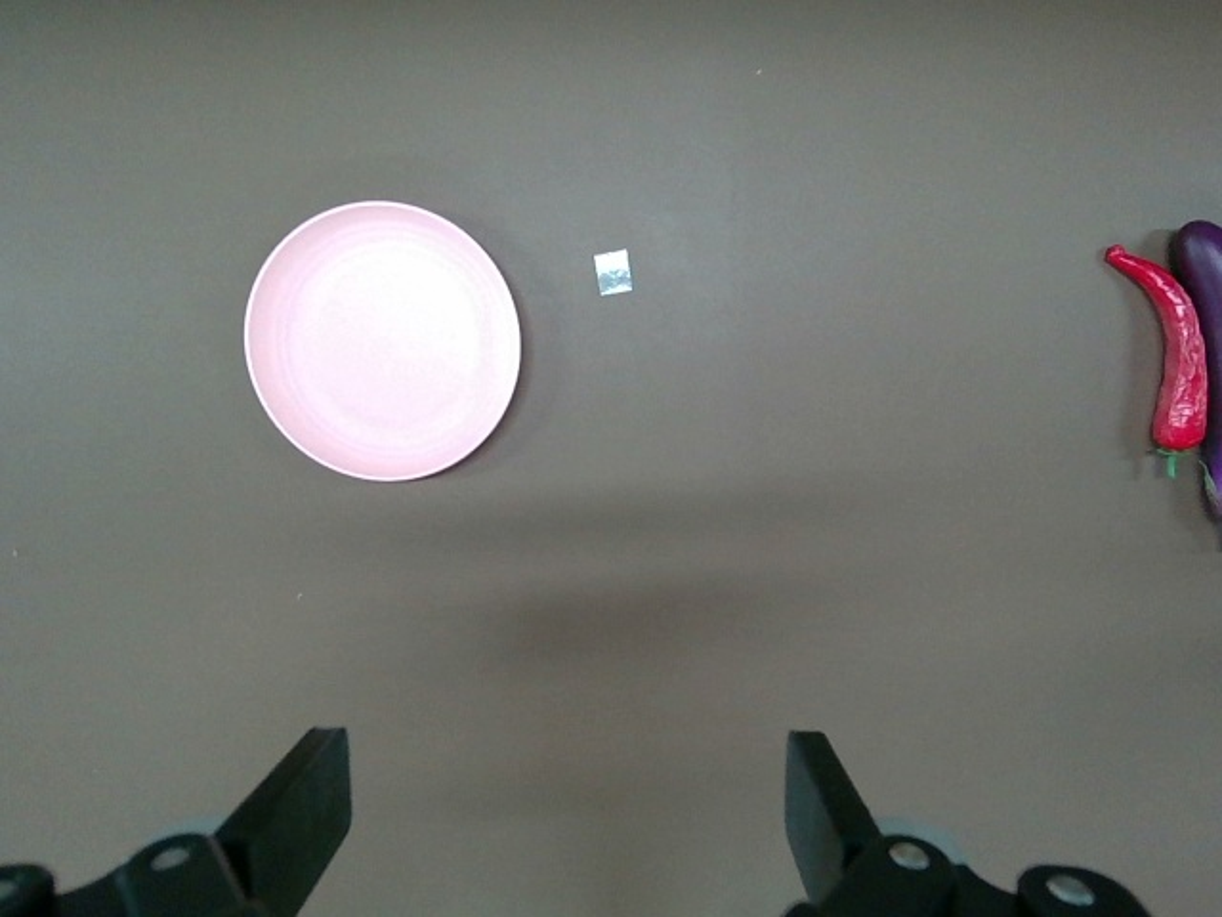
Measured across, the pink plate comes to 7.7 inches.
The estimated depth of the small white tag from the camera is 21.5 inches.
